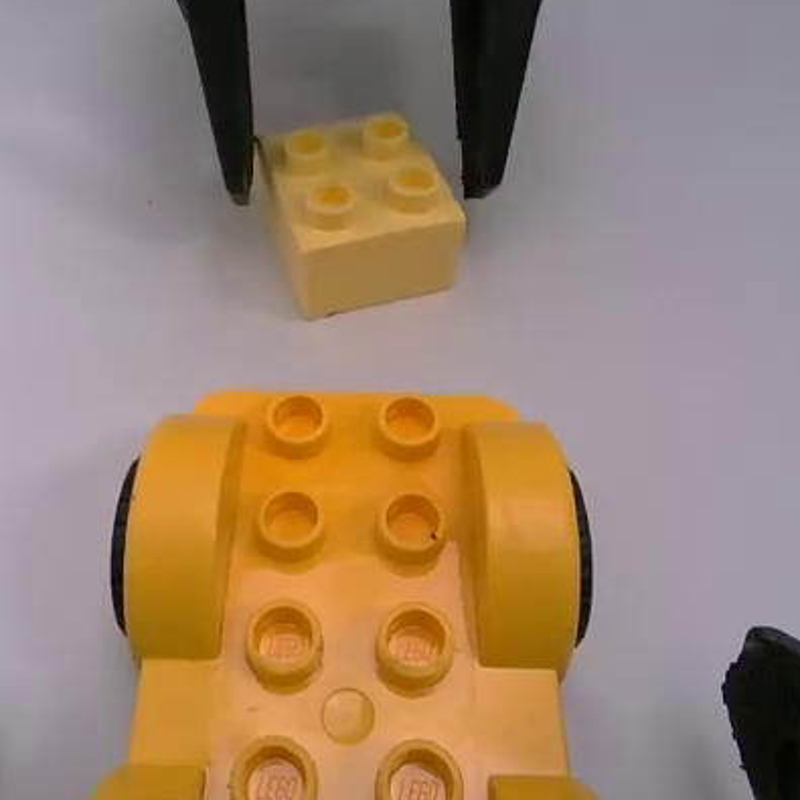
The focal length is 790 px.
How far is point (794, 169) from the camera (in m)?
0.187
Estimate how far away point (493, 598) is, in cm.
9.4
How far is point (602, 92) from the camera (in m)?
0.205
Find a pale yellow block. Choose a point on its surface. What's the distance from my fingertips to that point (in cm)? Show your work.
Where the fingertips would meet: pixel (345, 672), depth ≈ 9.5 cm
Pale yellow block: pixel (361, 207), depth ≈ 14.7 cm
Ahead = object depth - fingertip depth = 14.7 - 9.5 = 5.2 cm
Right of the fingertips ≈ 0.3 cm
Down from the fingertips ≈ -6.8 cm
Distance = sqrt(ahead^2 + right^2 + down^2) = sqrt(5.2^2 + 0.3^2 + (-6.8)^2) = 8.6 cm
